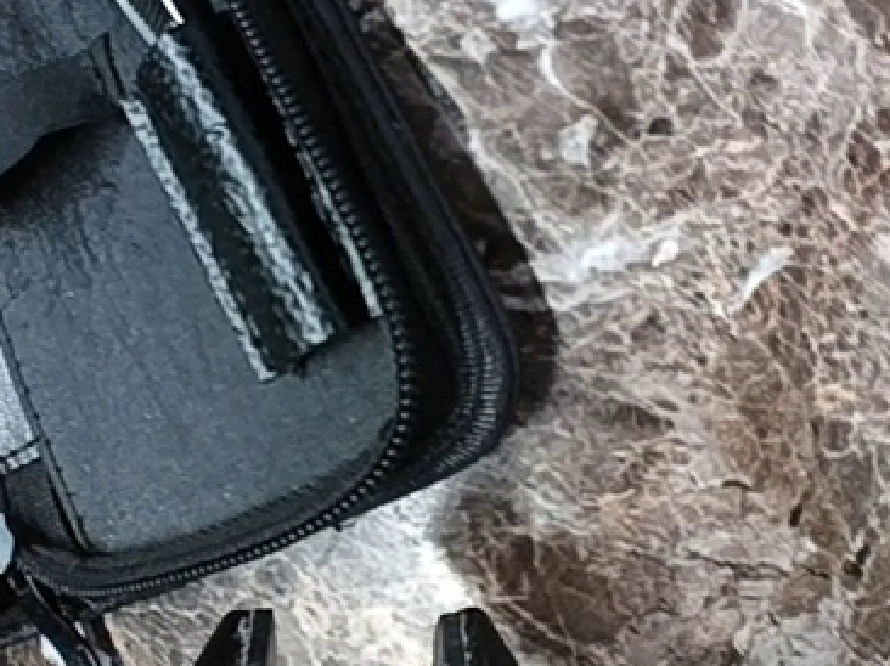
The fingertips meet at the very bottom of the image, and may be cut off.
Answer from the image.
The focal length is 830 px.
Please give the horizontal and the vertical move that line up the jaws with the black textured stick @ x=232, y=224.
left 1.8 cm, then up 3.5 cm
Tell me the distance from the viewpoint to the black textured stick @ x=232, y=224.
12.0 cm
